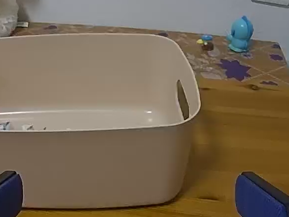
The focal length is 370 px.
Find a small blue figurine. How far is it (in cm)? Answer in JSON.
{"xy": [240, 35], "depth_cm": 70.2}
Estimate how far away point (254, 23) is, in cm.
76.9
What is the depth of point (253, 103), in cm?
56.2
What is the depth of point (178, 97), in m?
0.453
